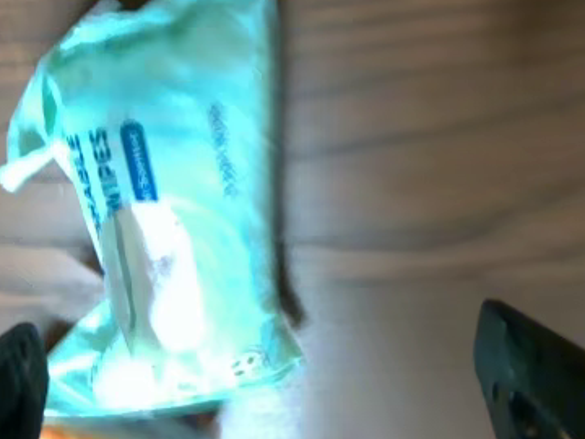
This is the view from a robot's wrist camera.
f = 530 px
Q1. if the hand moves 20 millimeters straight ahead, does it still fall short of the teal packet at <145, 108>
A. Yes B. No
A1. A

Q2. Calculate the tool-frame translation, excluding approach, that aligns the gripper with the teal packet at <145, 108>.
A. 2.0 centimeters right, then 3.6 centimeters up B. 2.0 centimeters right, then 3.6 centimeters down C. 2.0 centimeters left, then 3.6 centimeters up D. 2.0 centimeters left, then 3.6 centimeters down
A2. C

